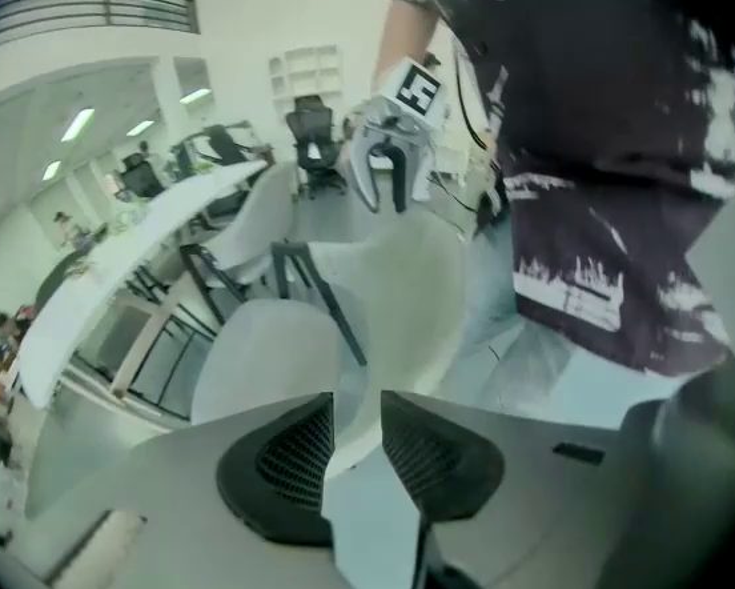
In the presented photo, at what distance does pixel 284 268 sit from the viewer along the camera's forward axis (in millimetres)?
525

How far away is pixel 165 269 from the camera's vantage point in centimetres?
74.3

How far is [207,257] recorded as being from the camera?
1.761 feet

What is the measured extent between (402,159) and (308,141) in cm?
233.9

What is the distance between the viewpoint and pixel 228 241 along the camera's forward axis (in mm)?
535

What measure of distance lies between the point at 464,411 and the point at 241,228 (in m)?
0.68

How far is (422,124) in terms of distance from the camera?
215 mm

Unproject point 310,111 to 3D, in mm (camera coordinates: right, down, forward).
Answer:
(-538, -1864, 1565)

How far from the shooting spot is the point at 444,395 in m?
0.88

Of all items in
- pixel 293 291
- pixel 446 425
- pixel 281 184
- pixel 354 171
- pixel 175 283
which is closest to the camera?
pixel 446 425

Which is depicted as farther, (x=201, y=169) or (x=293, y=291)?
(x=293, y=291)

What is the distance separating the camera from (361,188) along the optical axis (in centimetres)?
25.8

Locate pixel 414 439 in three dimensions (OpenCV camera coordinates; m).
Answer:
(0.029, 0.085, 0.103)

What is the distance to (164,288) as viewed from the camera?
2.289 feet

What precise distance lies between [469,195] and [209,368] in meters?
3.12

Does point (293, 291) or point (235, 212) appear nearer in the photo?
point (293, 291)

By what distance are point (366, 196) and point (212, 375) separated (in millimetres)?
584
